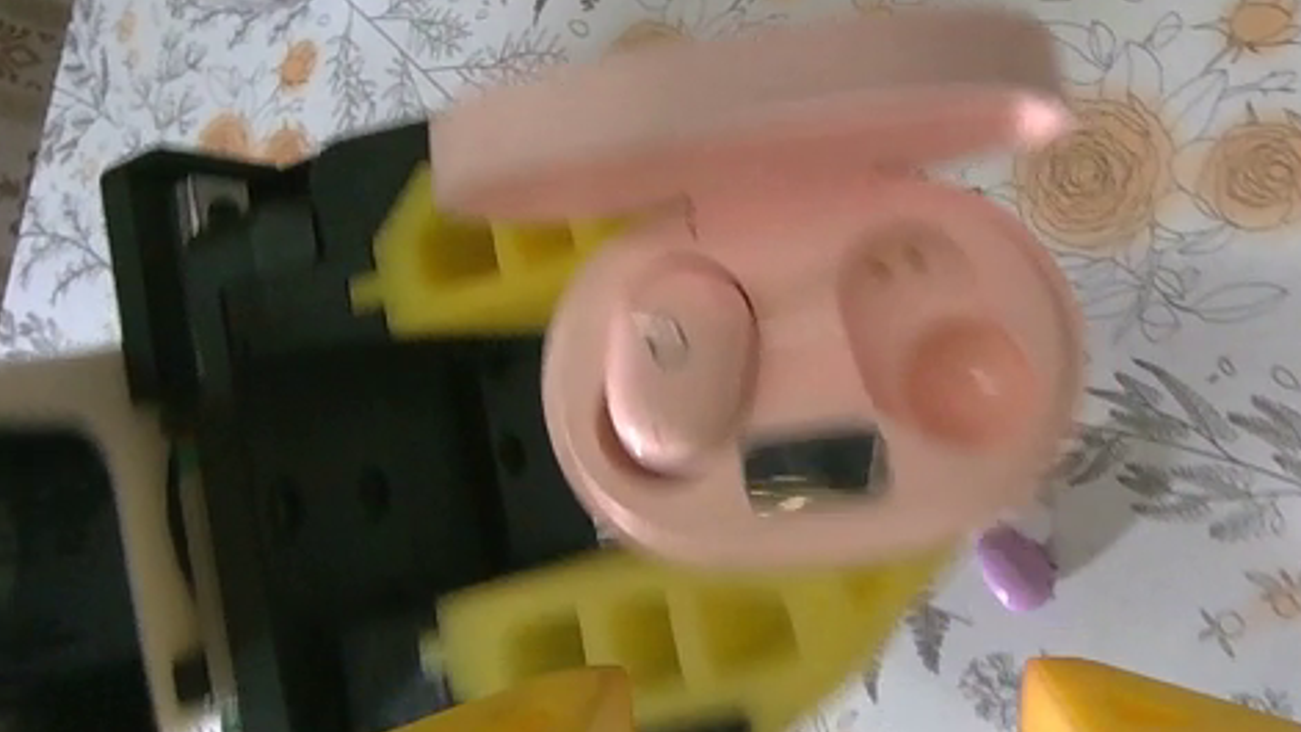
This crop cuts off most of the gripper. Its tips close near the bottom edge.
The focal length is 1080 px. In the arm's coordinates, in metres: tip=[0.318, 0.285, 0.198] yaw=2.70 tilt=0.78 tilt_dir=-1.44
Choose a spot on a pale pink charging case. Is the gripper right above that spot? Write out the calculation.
Pale pink charging case: pixel (816, 363)
Spot straight below the gripper: (1191, 585)
Offset right in the picture ≈ -0.008 m
Offset up in the picture ≈ 0.034 m
Picture right, in the arm's axes = (cos(yaw), sin(yaw)) = (cos(2.70), sin(2.70)) = (-0.904, 0.427)
Picture up, in the arm's axes = (-sin(yaw), cos(yaw)) = (-0.427, -0.904)
Move = offset right * picture right + offset up * picture up = -0.008 * (-0.904, 0.427) + 0.034 * (-0.427, -0.904) = (-0.007, -0.034) m
Target = tip + move = (0.318, 0.285) + (-0.007, -0.034) = (0.311, 0.251) m
Distance to move = sqrt((-0.007)^2 + (-0.034)^2) = 0.035 m
Lined up (within 0.02 m)? 0.035 >= 0.02, so no
